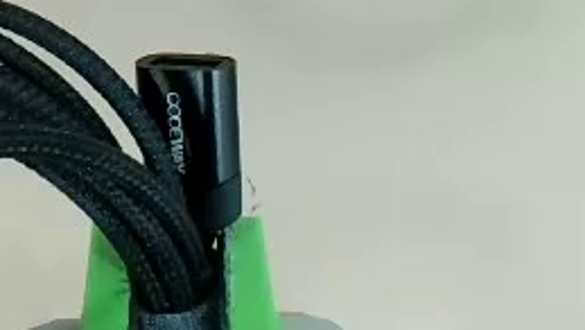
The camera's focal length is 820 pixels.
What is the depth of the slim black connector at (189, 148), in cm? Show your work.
Real size ≈ 2.8 cm
Opposite edges: (185, 55), (193, 218)
Size in the image = √((193 - 185)² + (218 - 55)²) = 163 px
Distance from the camera = focal length · real size / size in the image = 820 · 2.8 / 163 = 14.1 cm
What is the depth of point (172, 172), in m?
0.135
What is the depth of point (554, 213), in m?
0.365
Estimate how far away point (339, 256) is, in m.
0.367
